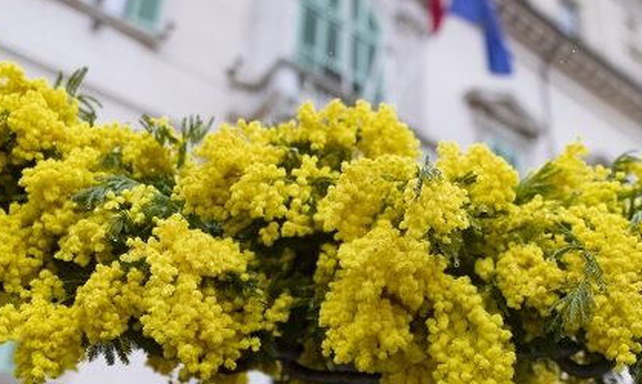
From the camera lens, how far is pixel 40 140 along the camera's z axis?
2.56 metres

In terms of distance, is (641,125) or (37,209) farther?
(641,125)

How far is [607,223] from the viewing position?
7.37 feet

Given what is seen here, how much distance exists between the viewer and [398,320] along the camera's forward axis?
215cm

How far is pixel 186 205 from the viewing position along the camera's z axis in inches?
98.4

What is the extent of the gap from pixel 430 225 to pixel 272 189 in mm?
540

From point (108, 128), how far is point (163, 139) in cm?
20

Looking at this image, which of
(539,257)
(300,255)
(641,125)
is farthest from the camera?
(641,125)

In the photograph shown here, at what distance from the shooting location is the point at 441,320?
214 cm

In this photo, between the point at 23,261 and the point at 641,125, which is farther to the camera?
the point at 641,125

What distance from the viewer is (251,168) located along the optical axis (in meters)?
2.38

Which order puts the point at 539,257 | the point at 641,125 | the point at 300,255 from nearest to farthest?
the point at 539,257 < the point at 300,255 < the point at 641,125

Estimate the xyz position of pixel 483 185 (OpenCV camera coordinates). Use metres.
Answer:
(0.54, -0.02, 2.39)

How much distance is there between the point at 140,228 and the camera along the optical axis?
2427 mm

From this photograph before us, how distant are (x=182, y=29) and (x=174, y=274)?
686 centimetres

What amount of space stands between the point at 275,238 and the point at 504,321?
2.65ft

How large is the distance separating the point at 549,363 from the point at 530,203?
736mm

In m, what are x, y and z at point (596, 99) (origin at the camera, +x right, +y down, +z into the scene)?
(5.38, -1.82, 13.95)

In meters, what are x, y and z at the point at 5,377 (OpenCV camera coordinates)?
(-2.53, 1.50, 6.01)

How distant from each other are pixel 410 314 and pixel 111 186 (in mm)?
1074

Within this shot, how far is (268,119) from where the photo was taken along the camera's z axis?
26.4 ft

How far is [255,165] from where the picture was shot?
93.7 inches
